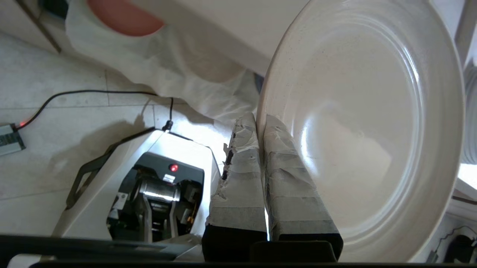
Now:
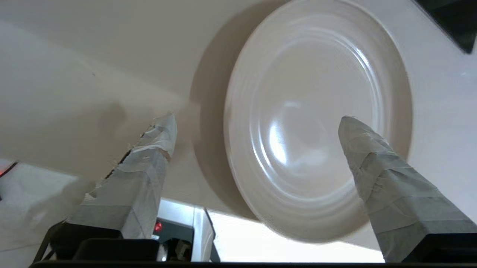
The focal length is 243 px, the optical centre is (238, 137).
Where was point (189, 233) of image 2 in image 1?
[200, 176]
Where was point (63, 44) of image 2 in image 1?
out of view
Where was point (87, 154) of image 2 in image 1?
[229, 15]
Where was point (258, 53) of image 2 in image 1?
out of view
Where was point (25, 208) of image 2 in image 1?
[48, 156]
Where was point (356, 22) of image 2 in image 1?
out of view
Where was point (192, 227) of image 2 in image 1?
[202, 170]
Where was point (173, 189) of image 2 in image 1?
[265, 47]
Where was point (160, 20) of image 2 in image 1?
out of view
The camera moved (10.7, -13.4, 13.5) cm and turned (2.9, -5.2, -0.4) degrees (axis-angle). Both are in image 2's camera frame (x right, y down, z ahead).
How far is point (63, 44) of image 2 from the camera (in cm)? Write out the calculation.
Same point in image 1: out of view, so can't triangulate
Depth ≈ 13.8 cm
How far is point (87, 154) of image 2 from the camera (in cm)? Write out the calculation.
Same point in image 1: (229, 15)
Lens distortion: small
With the camera's turn undone = (229, 15) rotated by (-2.9, 5.2, 0.4) degrees = (252, 30)
Shift in x = 252 − 87 = 165 px
Pixels from centre = 252 − 238 = 14 px
Depth = (focal length × move right − pixels from centre × move ahead) ÷ shift = (243 × 10.7 − 14 × 13.5) ÷ 165 = (2600.1 − 189) ÷ 165 = 2411.1 ÷ 165 = 14.6 cm
